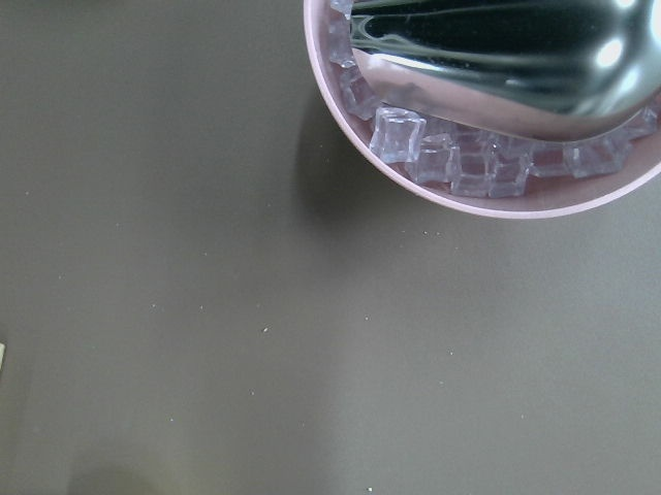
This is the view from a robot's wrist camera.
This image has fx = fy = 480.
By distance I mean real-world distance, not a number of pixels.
- Let me check the distance from the point at <309, 348> to the point at <570, 169>. Answer in a sentence.
- Taking depth into account, the point at <309, 348> and the point at <570, 169> are 191 mm apart.
- Guess how far the point at <434, 365> is from the lens. Answer in a sentence.
- Seen from the camera, the point at <434, 365> lies at a depth of 315 mm.
- Depth reading at the point at <461, 414>? Answer in a sentence.
- The depth of the point at <461, 414> is 314 mm.
- How far from the point at <461, 414> is the point at <434, 365>? Reply in plain English.
- Straight-line distance, the point at <434, 365> to the point at <461, 414>: 36 mm.
- Straight-line distance, the point at <520, 336> to the point at <494, 239>? Answer in a sentence.
- The estimated distance from the point at <494, 239> to the point at <520, 336> is 66 mm.
- I need to know which is nearer the camera, the point at <494, 239> or the point at <570, 169>. Answer in a sentence.
- In the depth comparison of the point at <494, 239> and the point at <570, 169>, the closer one is the point at <570, 169>.
- Find the distance between the point at <309, 348> and the camera. Answer in a sentence.
- Relative to the camera, the point at <309, 348> sits at a depth of 320 mm.
- Please tell me the depth of the point at <4, 382> as seen from the camera. Answer in a sentence.
- From the viewpoint of this photo, the point at <4, 382> is 329 mm away.
